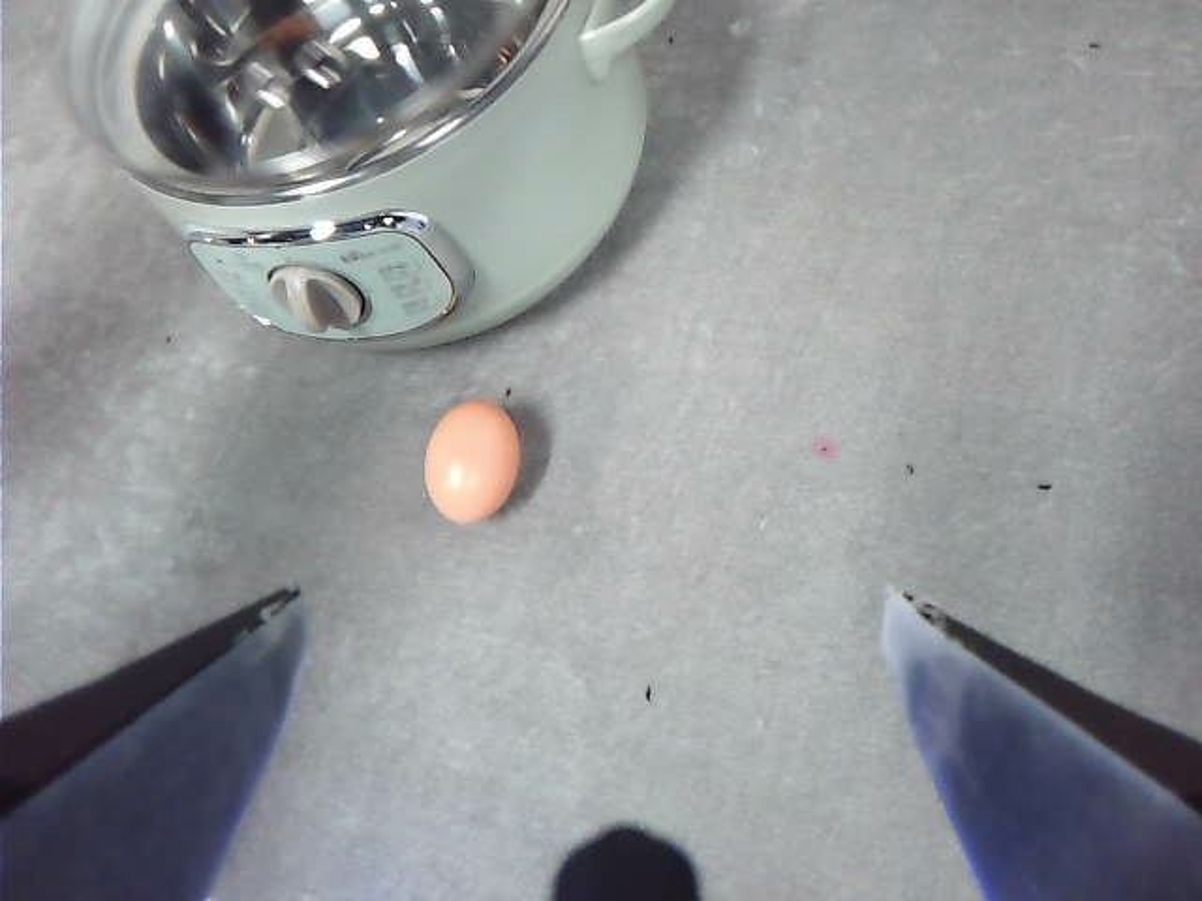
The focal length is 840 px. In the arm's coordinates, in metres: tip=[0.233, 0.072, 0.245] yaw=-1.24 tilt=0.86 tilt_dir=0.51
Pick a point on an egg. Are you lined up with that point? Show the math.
Egg: pixel (472, 460)
Where the gripper would land if it went straight down: (727, 773)
Error right in the picture ≈ -0.103 m
Error up in the picture ≈ 0.127 m
Picture right, in the arm's axes = (cos(yaw), sin(yaw)) = (cos(-1.24), sin(-1.24)) = (0.325, -0.946)
Picture up, in the arm's axes = (-sin(yaw), cos(yaw)) = (0.946, 0.325)
Move = error right × picture right + error up × picture up = -0.103 × (0.325, -0.946) + 0.127 × (0.946, 0.325) = (0.087, 0.139) m
Target = tip + move = (0.233, 0.072) + (0.087, 0.139) = (0.320, 0.211) m
Distance to move = √(0.087² + 0.139²) = 0.164 m
Lined up (within 0.02 m)? 0.164 ≥ 0.02, so no
